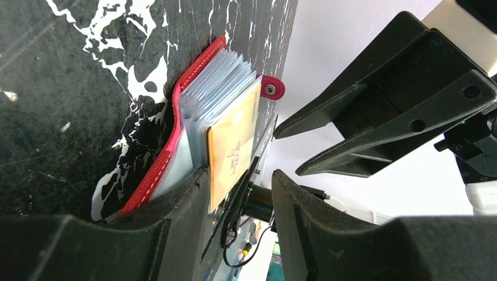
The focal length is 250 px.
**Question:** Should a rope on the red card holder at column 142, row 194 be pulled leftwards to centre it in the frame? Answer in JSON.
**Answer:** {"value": "no"}

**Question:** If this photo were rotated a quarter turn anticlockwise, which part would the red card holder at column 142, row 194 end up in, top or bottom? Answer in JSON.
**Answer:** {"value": "bottom"}

